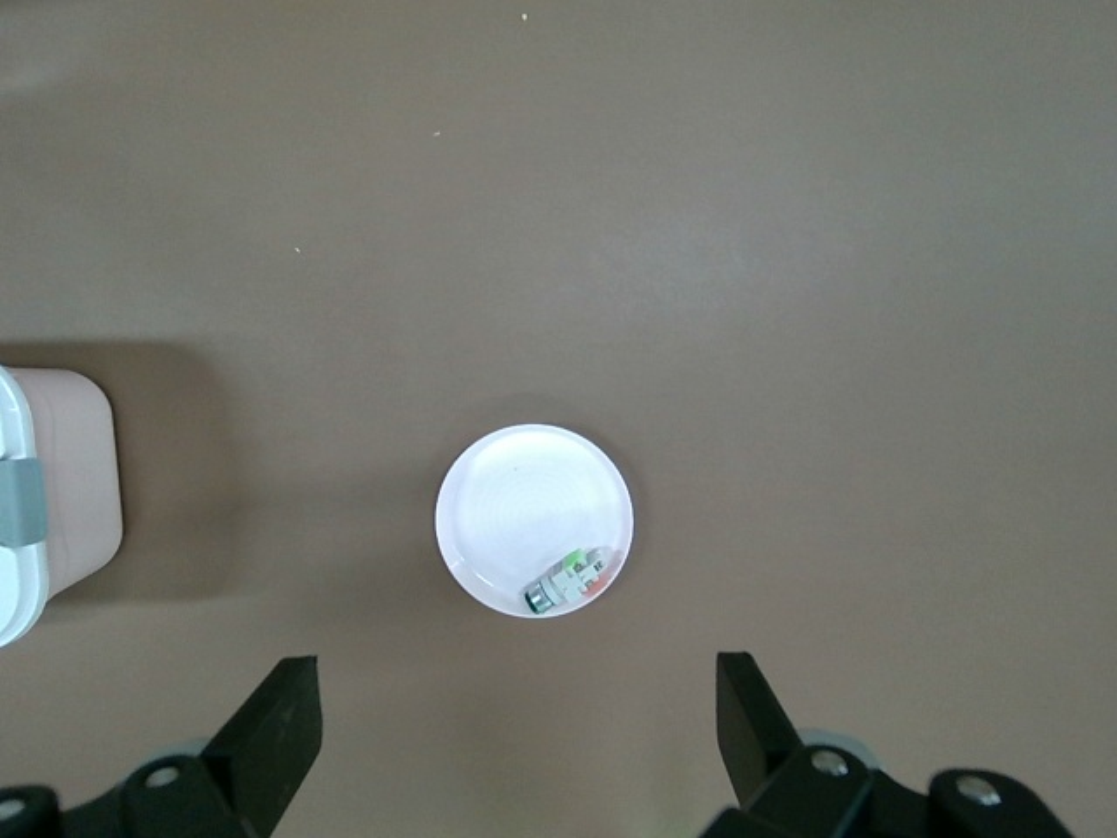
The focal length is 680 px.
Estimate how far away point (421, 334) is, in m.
0.633
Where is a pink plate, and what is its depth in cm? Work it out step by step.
Position in the image: (524, 498)
Endpoints: (464, 451), (604, 591)
Size in the image = √((604 - 464)² + (591 - 451)²) = 198 px
Real size ≈ 18.4 cm
Depth = focal length · real size / size in the image = 680 · 18.4 / 198 = 63.2 cm
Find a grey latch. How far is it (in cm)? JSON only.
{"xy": [21, 501], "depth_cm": 50.0}
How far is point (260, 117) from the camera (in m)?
0.616
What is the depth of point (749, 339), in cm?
62.5
